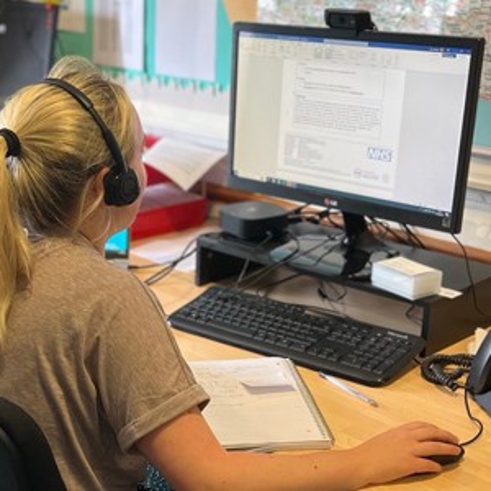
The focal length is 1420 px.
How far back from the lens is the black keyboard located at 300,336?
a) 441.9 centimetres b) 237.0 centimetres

b

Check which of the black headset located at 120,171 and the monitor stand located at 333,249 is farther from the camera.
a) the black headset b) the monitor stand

b

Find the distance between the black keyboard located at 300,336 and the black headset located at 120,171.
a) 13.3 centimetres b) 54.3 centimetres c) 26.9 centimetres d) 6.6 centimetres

b

